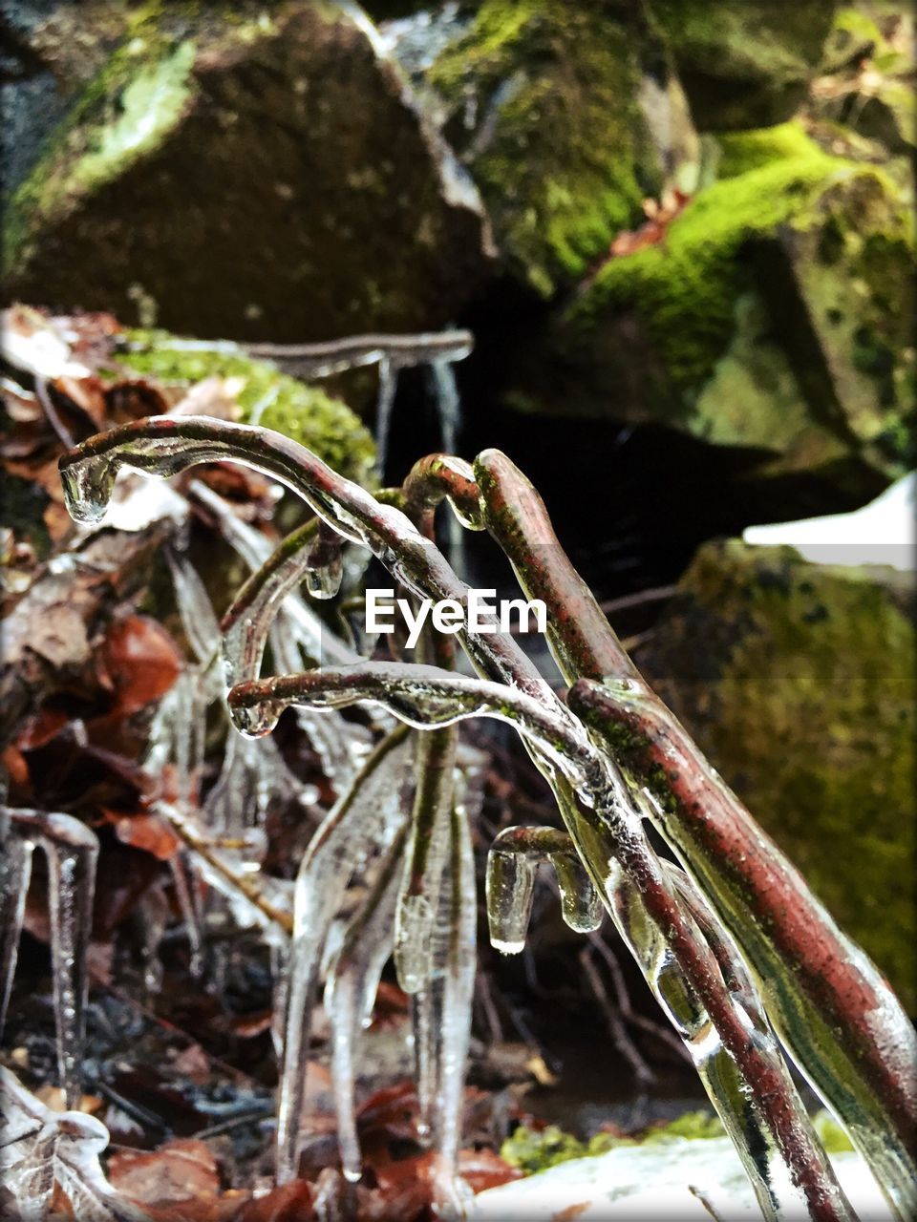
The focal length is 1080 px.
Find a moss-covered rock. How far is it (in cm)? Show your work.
Position in the image: (261, 398)
Opposite edges: (126, 335), (373, 450)
Size in pixels = √((373 − 126)² + (450 − 335)²) = 272 px
Actual size ≈ 18.2 cm
Depth = focal length × actual size / size in pixels = 1080 × 18.2 / 272 = 72.3 cm
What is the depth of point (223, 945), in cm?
68.8
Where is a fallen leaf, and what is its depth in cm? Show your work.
Position in the image: (165, 1172)
Opposite edges: (109, 1176), (217, 1169)
Size in pixels = √((217 − 109)² + (1176 − 1169)²) = 108 px
Actual size ≈ 4.7 cm
Depth = focal length × actual size / size in pixels = 1080 × 4.7 / 108 = 47.0 cm
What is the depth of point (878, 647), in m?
1.001
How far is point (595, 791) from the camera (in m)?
0.305
